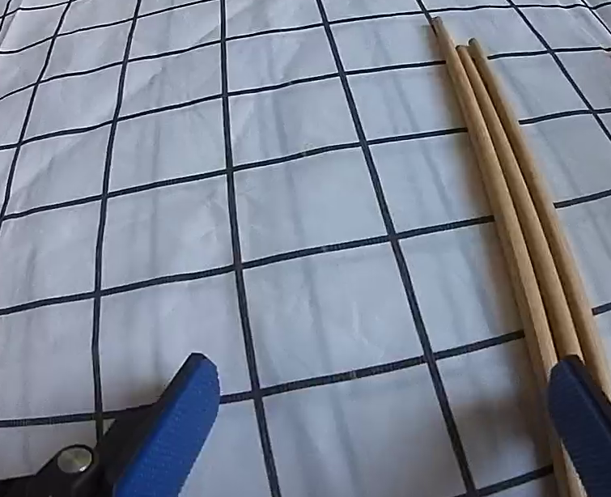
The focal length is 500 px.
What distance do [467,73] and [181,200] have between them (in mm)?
119

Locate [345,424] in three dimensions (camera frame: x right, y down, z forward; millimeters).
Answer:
(9, 44, 119)

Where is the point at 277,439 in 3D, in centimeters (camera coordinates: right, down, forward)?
(-0.8, 4.8, 11.9)

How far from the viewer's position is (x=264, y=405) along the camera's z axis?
0.407ft

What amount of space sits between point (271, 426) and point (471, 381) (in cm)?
5.3

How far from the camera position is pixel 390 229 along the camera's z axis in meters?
0.148

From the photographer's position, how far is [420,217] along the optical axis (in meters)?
0.149

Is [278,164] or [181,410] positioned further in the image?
[278,164]

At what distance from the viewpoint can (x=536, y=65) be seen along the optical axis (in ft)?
0.593

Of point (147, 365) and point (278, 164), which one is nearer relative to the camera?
point (147, 365)

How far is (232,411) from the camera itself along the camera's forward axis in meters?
0.124

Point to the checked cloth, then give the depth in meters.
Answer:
(224,173), 0.166 meters

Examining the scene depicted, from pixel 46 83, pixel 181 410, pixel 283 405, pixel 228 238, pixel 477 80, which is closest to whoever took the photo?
pixel 181 410

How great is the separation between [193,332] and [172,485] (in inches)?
2.08

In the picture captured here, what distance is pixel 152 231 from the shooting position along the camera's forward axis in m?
0.156

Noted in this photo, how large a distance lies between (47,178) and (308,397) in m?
0.130

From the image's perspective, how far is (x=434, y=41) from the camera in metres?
0.194

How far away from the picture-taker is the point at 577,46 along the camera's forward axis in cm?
18.7
